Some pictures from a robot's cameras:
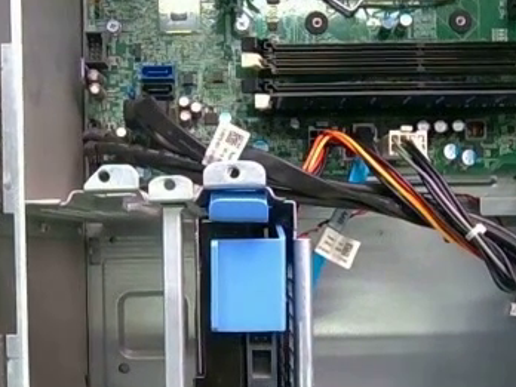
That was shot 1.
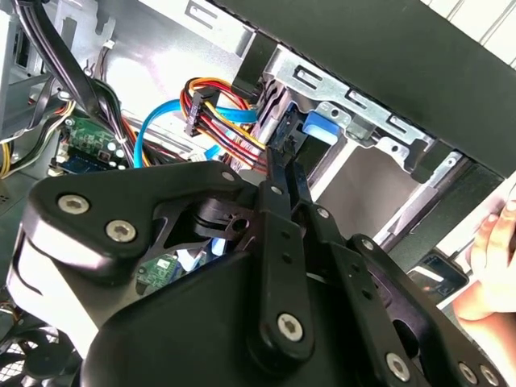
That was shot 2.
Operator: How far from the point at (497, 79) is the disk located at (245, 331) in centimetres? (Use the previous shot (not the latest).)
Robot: 21.6
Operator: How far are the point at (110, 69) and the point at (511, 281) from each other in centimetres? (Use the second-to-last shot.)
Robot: 21.8
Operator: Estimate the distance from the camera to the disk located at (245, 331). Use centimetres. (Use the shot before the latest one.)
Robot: 16.0
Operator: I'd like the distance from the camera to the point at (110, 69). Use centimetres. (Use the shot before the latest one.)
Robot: 30.7
